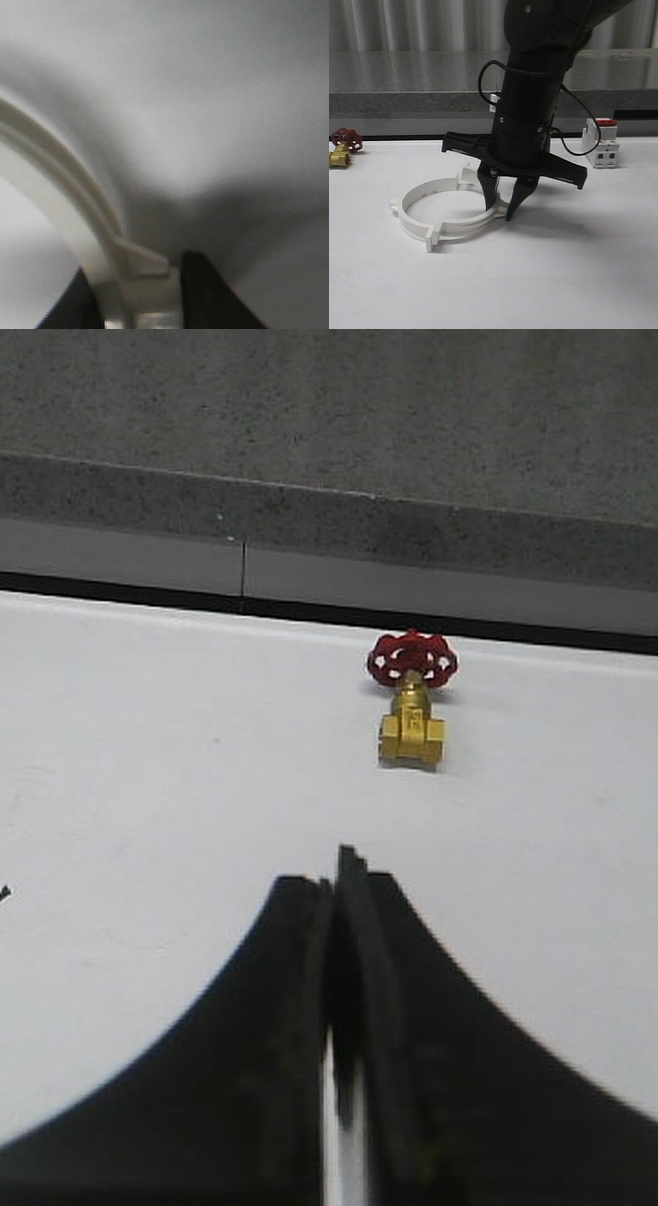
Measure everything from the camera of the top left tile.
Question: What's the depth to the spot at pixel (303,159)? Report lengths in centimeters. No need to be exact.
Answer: 11 centimeters

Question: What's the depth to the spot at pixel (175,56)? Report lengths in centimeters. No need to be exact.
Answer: 11 centimeters

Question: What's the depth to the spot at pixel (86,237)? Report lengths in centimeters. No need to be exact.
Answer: 10 centimeters

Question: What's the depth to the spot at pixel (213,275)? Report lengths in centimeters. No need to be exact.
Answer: 10 centimeters

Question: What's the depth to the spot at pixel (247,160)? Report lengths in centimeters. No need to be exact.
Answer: 11 centimeters

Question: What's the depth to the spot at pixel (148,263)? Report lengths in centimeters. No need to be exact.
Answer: 11 centimeters

